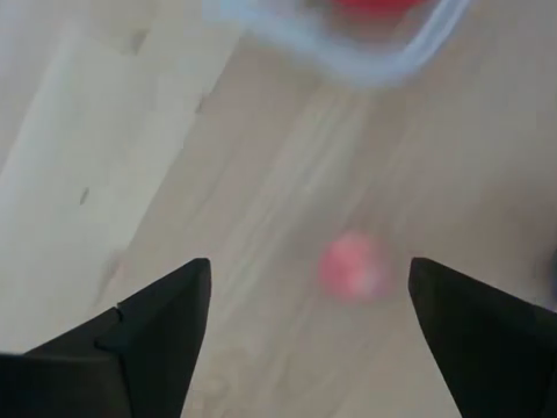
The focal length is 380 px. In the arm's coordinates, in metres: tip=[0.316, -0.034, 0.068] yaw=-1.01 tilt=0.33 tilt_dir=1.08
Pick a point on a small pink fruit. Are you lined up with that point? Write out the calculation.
Small pink fruit: at (353, 267)
Going straight down, the gripper lands at: (327, 241)
Error right in the picture ≈ 0.013 m
Error up in the picture ≈ -0.012 m
Picture right, in the arm's axes = (cos(yaw), sin(yaw)) = (cos(-1.01), sin(-1.01)) = (0.532, -0.847)
Picture up, in the arm's axes = (-sin(yaw), cos(yaw)) = (0.847, 0.532)
Move = error right * picture right + error up * picture up = 0.013 * (0.532, -0.847) + (-0.012) * (0.847, 0.532) = (-0.003, -0.017) m
New position = tip + move = (0.316, -0.034) + (-0.003, -0.017) = (0.313, -0.051) m
Length of the move = sqrt((-0.003)^2 + (-0.017)^2) = 0.017 m
Lined up (within 0.02 m)? 0.017 < 0.02, so yes
